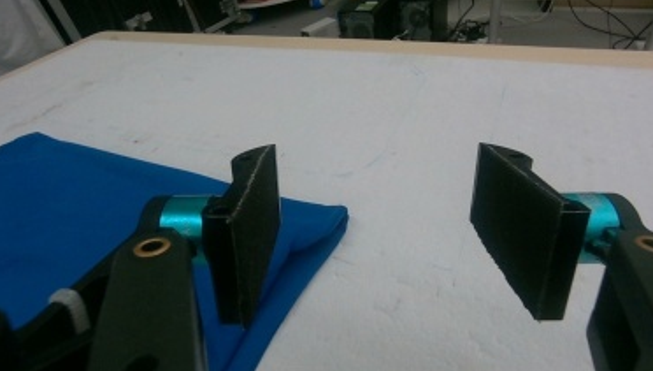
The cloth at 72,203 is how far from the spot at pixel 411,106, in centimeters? 27.9 centimeters.
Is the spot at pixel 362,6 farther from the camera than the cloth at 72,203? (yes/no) Yes.
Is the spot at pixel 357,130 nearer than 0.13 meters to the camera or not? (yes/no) No.
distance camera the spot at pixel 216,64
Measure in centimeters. 47.2 centimeters.
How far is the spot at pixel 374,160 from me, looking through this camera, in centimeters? 27.6 centimeters.
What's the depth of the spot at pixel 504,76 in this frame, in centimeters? 33.3 centimeters.
